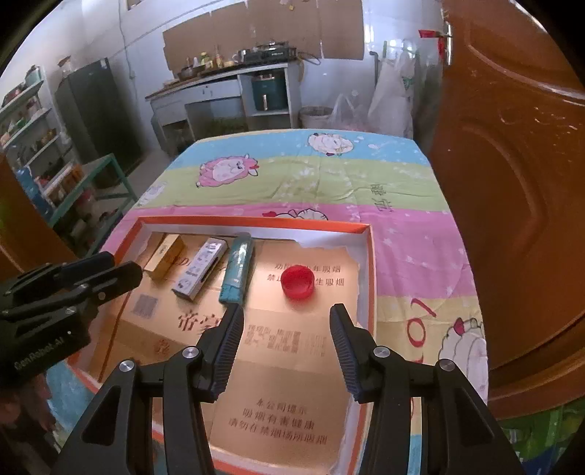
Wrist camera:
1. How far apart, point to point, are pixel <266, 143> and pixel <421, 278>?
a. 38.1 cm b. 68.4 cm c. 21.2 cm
a. 38.1 cm
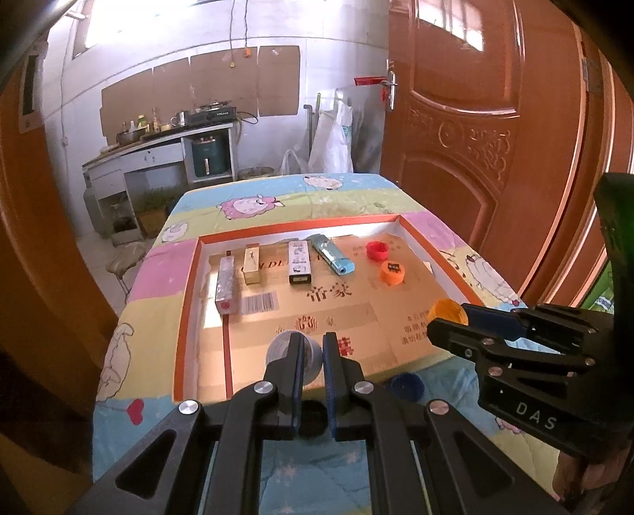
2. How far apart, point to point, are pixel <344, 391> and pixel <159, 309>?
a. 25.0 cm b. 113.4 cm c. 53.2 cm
a. 25.0 cm
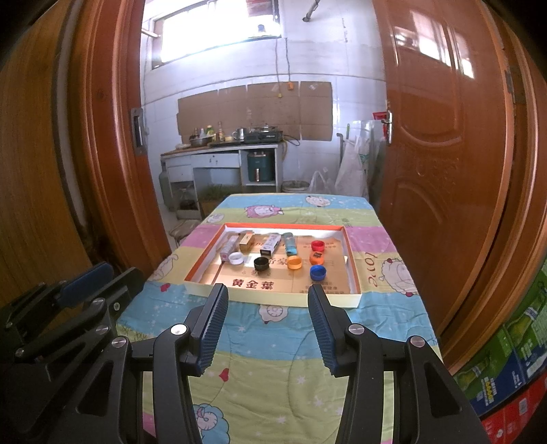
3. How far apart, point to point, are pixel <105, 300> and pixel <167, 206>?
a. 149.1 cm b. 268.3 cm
b. 268.3 cm
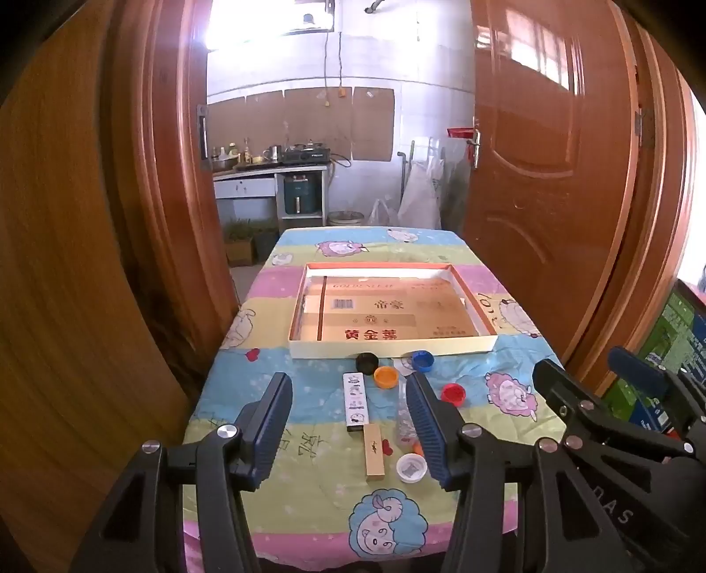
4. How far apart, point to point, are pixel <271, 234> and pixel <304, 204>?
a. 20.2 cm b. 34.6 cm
b. 34.6 cm
